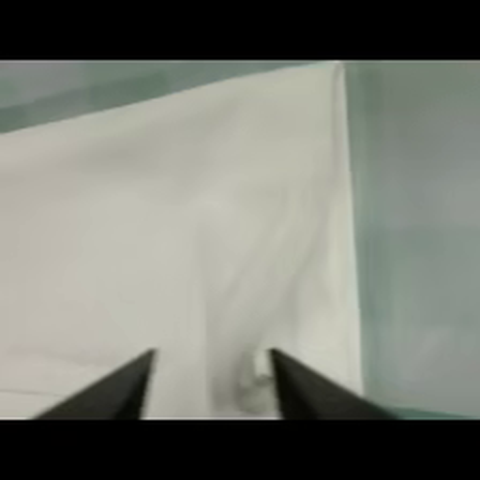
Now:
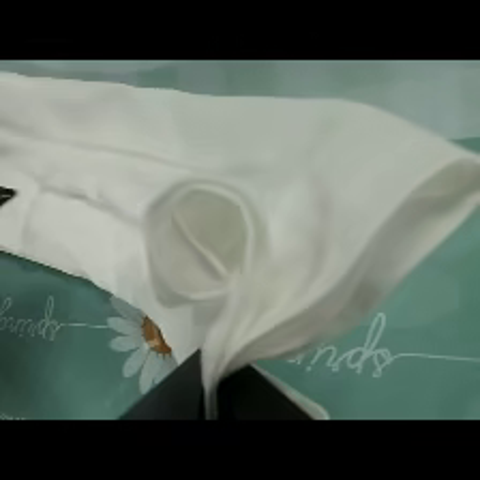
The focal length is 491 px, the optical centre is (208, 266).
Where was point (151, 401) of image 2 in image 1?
on the gripper
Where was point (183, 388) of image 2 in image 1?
on the gripper
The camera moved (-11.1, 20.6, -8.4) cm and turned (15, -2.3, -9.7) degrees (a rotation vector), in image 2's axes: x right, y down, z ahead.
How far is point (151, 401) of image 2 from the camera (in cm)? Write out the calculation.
In image 1: it moves with the camera, so can't triangulate
Depth ≈ 14.2 cm
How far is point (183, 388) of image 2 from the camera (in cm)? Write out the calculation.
In image 1: it moves with the camera, so can't triangulate
Depth ≈ 15.0 cm
